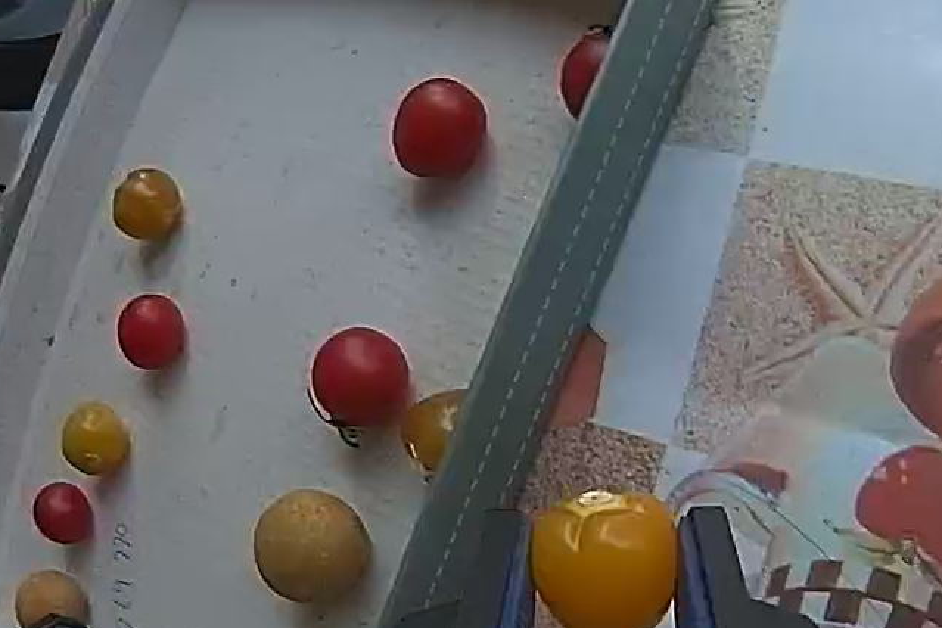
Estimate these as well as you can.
How wide is the small red tomato seen at (437, 126) from the gripper's point of view (cm)? 2.3cm
Next: the yellow tomato seen at (600, 552) or the tray seen at (248, 46), which is closer to the camera? The yellow tomato
